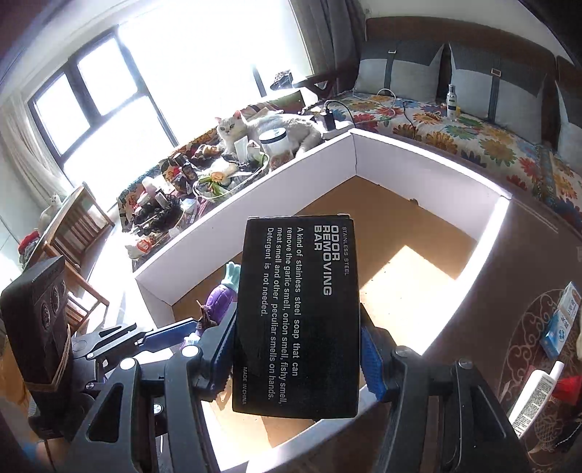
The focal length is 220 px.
Question: 10cm of clearance, enough for the matte black odor-removing-bar carton seen at (298,320)? Yes or no?
Answer: yes

Question: What's the depth to the matte black odor-removing-bar carton seen at (298,320)? Answer in centimetres.
Answer: 10.4

